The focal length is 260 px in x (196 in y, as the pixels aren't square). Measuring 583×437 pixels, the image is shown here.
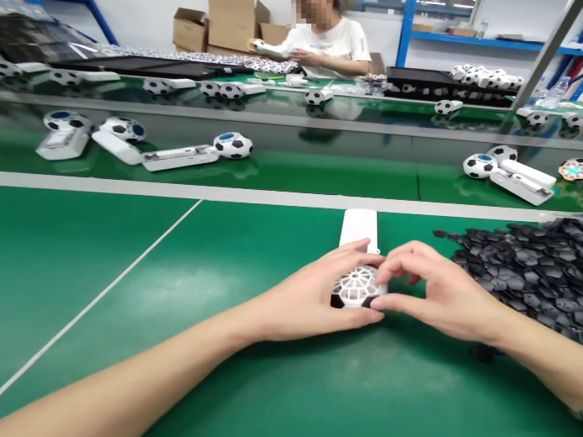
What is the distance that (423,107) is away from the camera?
3.144 feet

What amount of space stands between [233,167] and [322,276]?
0.422 metres

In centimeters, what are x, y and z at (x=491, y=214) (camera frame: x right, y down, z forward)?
(28.7, -0.2, 32.5)

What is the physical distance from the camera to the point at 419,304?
8.13 inches

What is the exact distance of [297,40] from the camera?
1.213 m

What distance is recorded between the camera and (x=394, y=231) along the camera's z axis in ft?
1.182

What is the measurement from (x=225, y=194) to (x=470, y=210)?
0.378 metres

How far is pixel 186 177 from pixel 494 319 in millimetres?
558

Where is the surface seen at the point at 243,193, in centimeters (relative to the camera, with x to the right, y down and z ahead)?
(-6.9, -5.4, 45.5)

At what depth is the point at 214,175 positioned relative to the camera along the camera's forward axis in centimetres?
58.3

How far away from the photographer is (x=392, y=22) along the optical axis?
2393 millimetres

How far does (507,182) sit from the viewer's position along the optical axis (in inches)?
15.11

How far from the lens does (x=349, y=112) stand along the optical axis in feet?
4.673

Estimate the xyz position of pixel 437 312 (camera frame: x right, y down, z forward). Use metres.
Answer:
(0.111, 0.099, 0.193)

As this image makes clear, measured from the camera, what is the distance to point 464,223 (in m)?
0.345
